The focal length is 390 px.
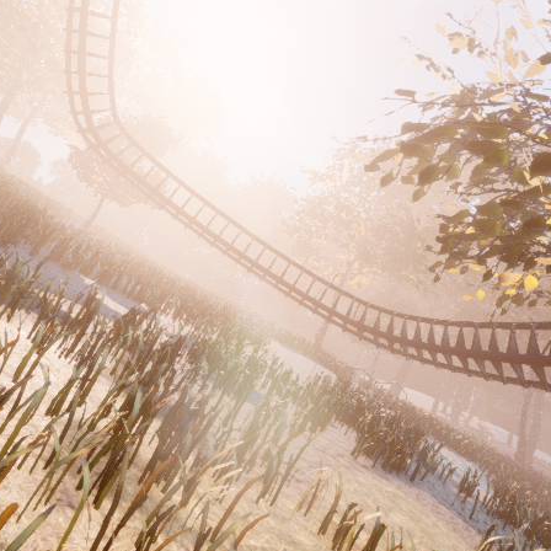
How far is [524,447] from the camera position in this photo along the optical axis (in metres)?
46.1

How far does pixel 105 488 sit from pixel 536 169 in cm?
776

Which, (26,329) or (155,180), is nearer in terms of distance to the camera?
(26,329)

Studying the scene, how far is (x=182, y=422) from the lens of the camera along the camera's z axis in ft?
19.9

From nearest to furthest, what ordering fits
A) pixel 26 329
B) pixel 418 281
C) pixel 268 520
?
pixel 268 520 < pixel 26 329 < pixel 418 281

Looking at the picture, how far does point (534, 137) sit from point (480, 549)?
944 cm

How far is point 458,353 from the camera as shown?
55.8 feet

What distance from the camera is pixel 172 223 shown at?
63471mm

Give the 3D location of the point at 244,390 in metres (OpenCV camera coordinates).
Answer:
(-0.93, 3.25, 11.41)

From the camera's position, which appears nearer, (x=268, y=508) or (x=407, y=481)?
(x=268, y=508)

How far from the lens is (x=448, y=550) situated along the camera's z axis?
391 inches

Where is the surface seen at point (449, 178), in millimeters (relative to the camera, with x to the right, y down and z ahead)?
(4678, -2648, 10761)

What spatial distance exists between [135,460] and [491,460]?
33.3m

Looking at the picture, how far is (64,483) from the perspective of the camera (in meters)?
4.78

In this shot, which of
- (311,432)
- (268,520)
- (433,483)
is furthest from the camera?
(433,483)

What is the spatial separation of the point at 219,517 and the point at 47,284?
6314mm

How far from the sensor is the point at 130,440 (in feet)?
15.7

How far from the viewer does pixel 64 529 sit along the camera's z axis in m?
4.20

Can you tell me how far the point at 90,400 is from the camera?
6929 millimetres

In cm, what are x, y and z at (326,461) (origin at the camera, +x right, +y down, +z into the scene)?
(134, 497, 1096)

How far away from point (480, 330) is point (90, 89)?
163ft

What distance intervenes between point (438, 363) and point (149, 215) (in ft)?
164

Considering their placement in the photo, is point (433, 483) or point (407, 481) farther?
point (433, 483)
